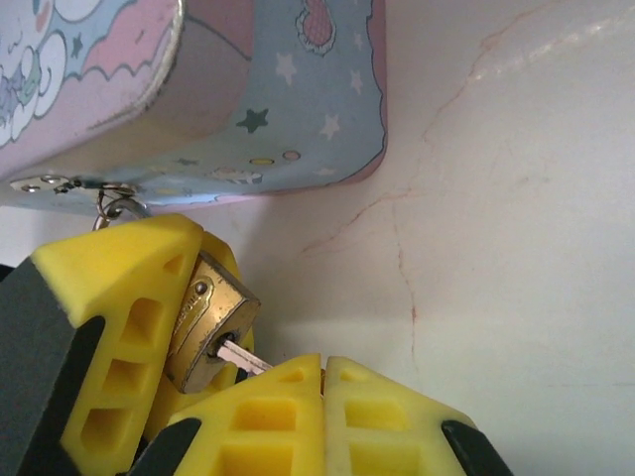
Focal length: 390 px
- Any idea how far the small key at (238,357) is from the brass padlock at (208,322)? Answer in a sentence.
- The Euclidean distance from the small key at (238,357) to the brass padlock at (208,322) measures 13 millimetres.
- Point (15,344) to point (573,161), how far? Answer in a sentence.
- The distance of point (15,344) from point (573,161) is about 134 millimetres.
- what is distance of point (40,302) to the camera
Answer in a sentence.
- Relative to the camera, point (40,302) sits at a depth of 88 millimetres.
- Please report the distance between the lens and the small key at (238,357). Answer in a sentence.
- The distance between the lens and the small key at (238,357) is 102 millimetres.
- depth from camera for the brass padlock at (208,322)
Answer in a sentence.
- From where the picture was taken, the brass padlock at (208,322) is about 96 millimetres away.
- Tell me the distance between point (40,302) and point (198,377). Answer in a sentence.
- The actual distance between point (40,302) and point (198,377) is close to 41 millimetres.
- How far back from the lens is point (32,388)? Answer in a sentence.
- Looking through the camera, point (32,388) is about 77 millimetres away.
